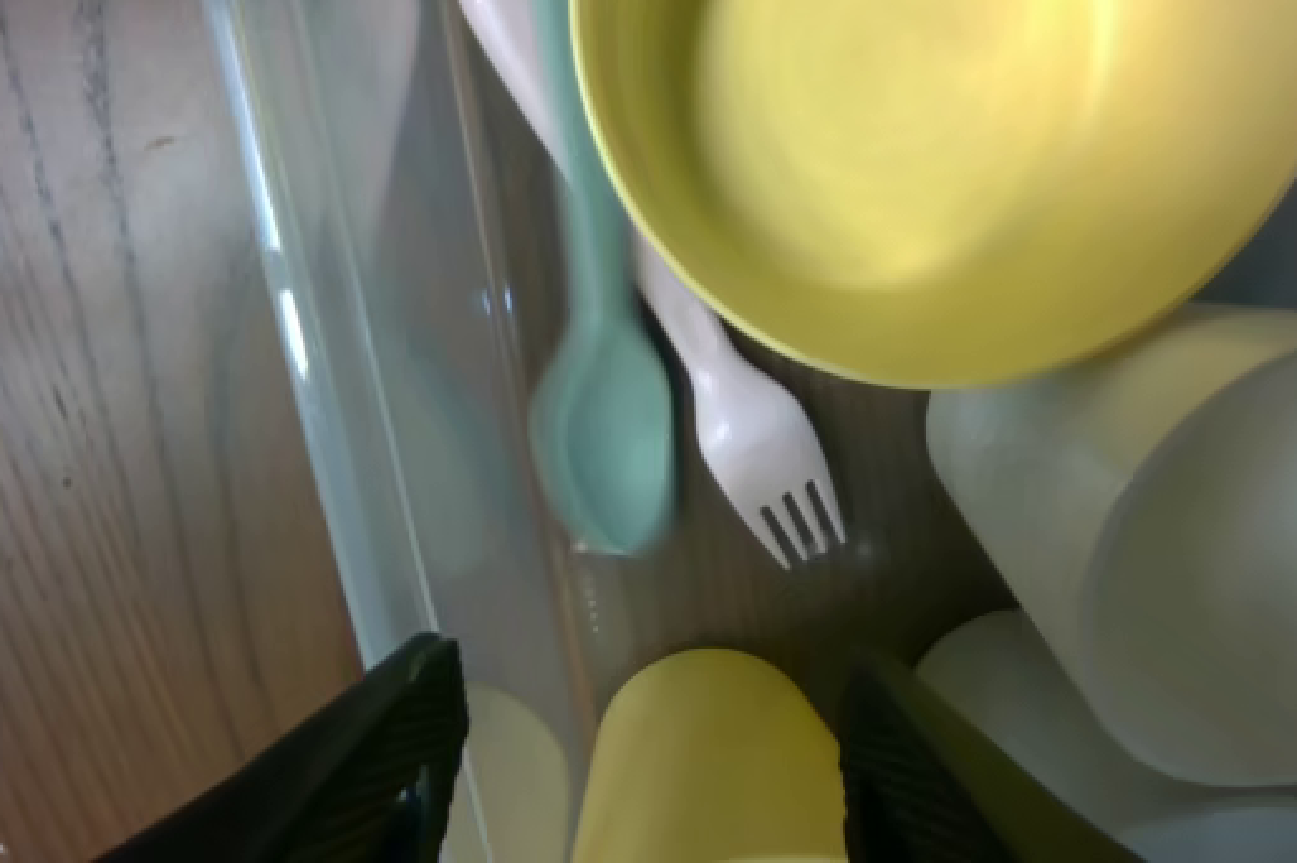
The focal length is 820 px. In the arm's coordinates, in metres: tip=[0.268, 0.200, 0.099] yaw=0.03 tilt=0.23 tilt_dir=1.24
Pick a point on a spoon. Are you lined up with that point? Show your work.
Spoon: pixel (601, 407)
Where the gripper would land: (607, 446)
Offset right in the image ≈ -0.002 m
Offset up in the image ≈ 0.010 m
Image right, in the arm's axes = (cos(yaw), sin(yaw)) = (cos(0.03), sin(0.03)) = (1.000, 0.030)
Image up, in the arm's axes = (-sin(yaw), cos(yaw)) = (-0.030, 1.000)
Move = offset right * image right + offset up * image up = -0.002 * (1.000, 0.030) + 0.010 * (-0.030, 1.000) = (-0.002, 0.010) m
Goal = tip + move = (0.268, 0.200) + (-0.002, 0.010) = (0.266, 0.210) m
Length of the move = sqrt((-0.002)^2 + 0.010^2) = 0.010 m
Lined up (within 0.02 m)? 0.010 < 0.02, so yes
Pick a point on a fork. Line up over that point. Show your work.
Fork: pixel (758, 437)
Where the gripper would land: (607, 446)
Offset right in the image ≈ 0.036 m
Offset up in the image ≈ 0.004 m
Image right, in the arm's axes = (cos(yaw), sin(yaw)) = (cos(0.03), sin(0.03)) = (1.000, 0.030)
Image up, in the arm's axes = (-sin(yaw), cos(yaw)) = (-0.030, 1.000)
Move = offset right * image right + offset up * image up = 0.036 * (1.000, 0.030) + 0.004 * (-0.030, 1.000) = (0.036, 0.005) m
Goal = tip + move = (0.268, 0.200) + (0.036, 0.005) = (0.304, 0.205) m
Length of the move = sqrt(0.036^2 + 0.005^2) = 0.036 m
Lined up before moving (within 0.02 m)? 0.036 >= 0.02, so no
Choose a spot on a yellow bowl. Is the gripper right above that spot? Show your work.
Yellow bowl: pixel (955, 152)
Where the gripper would land: (607, 446)
Offset right in the image ≈ 0.077 m
Offset up in the image ≈ 0.071 m
Image right, in the arm's axes = (cos(yaw), sin(yaw)) = (cos(0.03), sin(0.03)) = (1.000, 0.030)
Image up, in the arm's axes = (-sin(yaw), cos(yaw)) = (-0.030, 1.000)
Move = offset right * image right + offset up * image up = 0.077 * (1.000, 0.030) + 0.071 * (-0.030, 1.000) = (0.075, 0.073) m
Goal = tip + move = (0.268, 0.200) + (0.075, 0.073) = (0.343, 0.273) m
Length of the move = sqrt(0.075^2 + 0.073^2) = 0.105 m
Lined up (within 0.02 m)? 0.105 >= 0.02, so no
